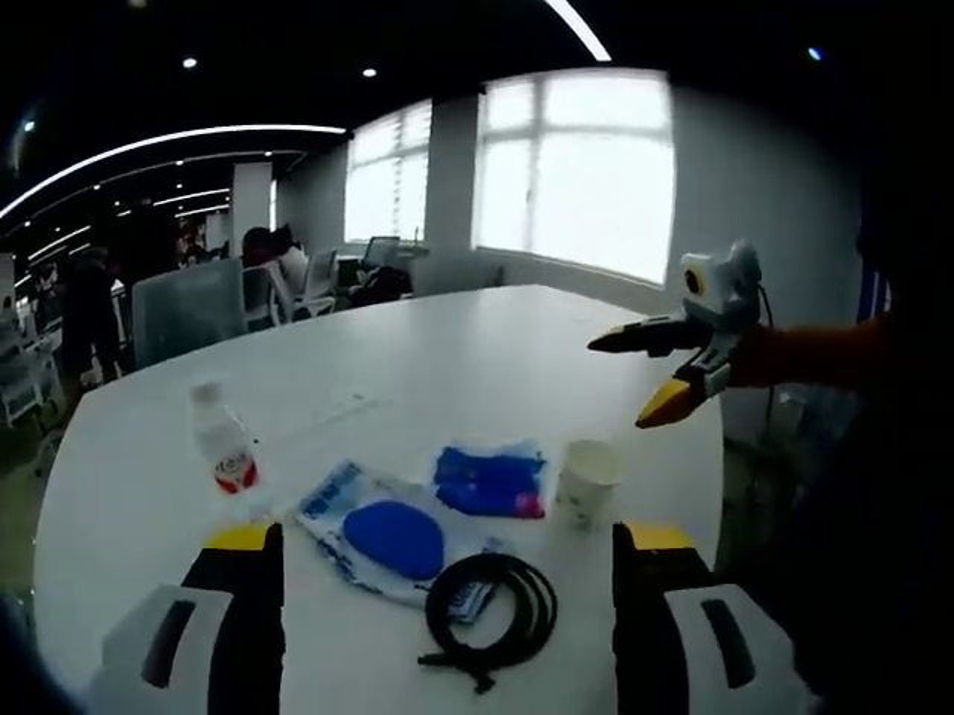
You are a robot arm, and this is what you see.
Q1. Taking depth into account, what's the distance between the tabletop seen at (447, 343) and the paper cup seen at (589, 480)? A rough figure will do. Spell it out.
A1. Fifty-eight centimetres.

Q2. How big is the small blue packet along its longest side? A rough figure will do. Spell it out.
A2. Thirteen centimetres.

